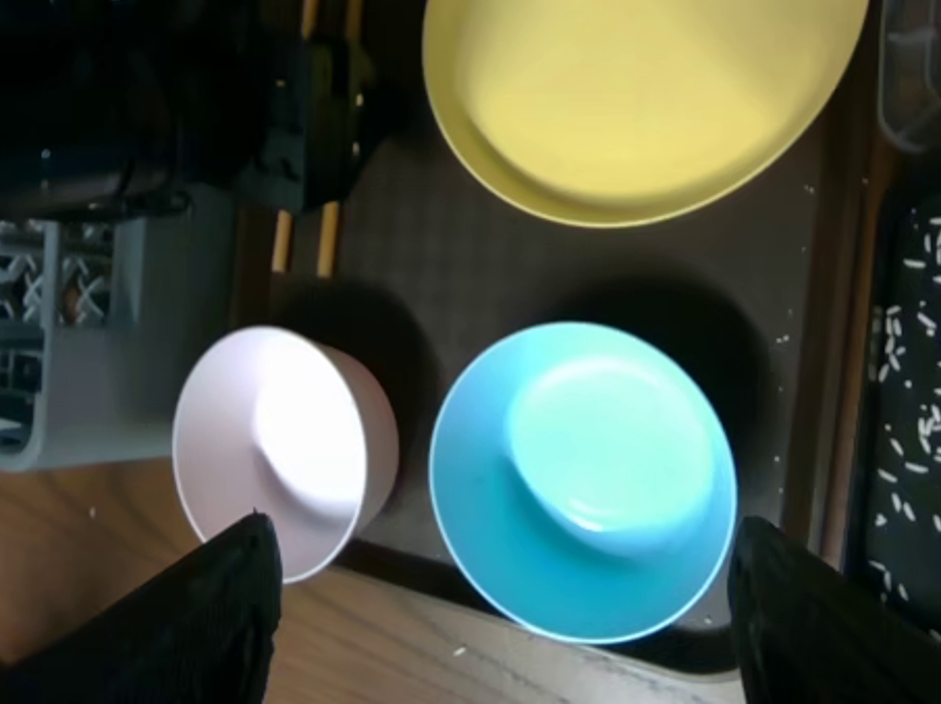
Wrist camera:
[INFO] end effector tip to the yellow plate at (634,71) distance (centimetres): 25.0
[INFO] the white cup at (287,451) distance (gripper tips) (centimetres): 29.4
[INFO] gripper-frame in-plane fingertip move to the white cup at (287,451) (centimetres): left: 11.5, then down: 14.2
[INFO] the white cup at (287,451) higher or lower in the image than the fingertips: higher
